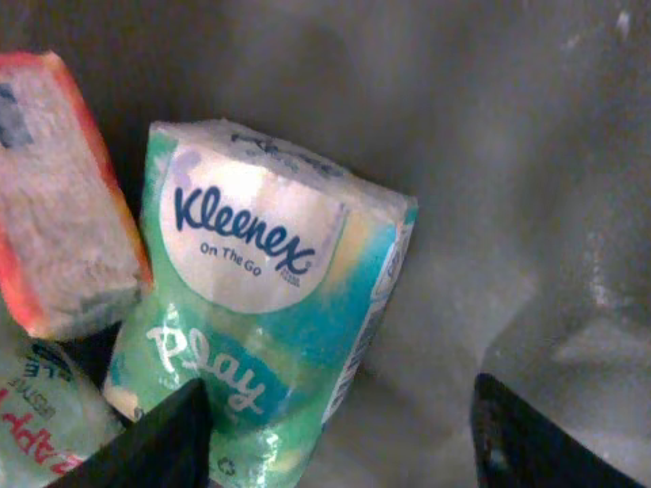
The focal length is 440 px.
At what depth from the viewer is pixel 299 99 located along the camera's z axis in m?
0.103

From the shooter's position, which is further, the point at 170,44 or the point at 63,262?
the point at 170,44

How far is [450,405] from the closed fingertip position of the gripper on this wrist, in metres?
0.027

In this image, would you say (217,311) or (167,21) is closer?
(217,311)

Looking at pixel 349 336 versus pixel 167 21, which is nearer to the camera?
pixel 349 336

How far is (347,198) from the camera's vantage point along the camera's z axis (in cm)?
8.1

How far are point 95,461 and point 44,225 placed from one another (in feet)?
0.146

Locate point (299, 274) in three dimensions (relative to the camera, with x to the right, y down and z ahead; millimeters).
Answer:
(-5, 6, 84)

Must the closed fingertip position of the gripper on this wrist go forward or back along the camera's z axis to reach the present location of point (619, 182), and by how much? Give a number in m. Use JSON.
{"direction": "back", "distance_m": 0.017}

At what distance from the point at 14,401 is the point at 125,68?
0.087 metres

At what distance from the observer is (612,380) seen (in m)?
0.085

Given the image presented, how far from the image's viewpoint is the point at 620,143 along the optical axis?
7.7 centimetres

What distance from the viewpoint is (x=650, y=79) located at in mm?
74

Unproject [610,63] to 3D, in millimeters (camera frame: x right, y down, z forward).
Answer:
(51, -32, 76)

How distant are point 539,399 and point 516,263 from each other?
3.0 centimetres

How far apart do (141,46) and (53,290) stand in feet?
0.232

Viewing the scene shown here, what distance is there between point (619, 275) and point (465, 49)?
0.053 metres

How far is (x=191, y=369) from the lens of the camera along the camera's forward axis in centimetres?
9.3

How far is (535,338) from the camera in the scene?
9.1 cm

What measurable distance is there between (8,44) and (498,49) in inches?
5.71

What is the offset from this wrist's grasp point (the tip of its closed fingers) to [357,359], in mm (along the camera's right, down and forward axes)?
(4, -8, 3)

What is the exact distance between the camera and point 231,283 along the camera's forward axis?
0.087m

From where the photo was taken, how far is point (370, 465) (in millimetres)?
114

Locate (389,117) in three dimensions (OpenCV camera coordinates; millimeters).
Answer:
(14, -27, 94)

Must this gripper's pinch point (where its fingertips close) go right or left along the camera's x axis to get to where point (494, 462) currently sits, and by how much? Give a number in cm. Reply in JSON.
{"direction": "right", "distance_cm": 3.0}
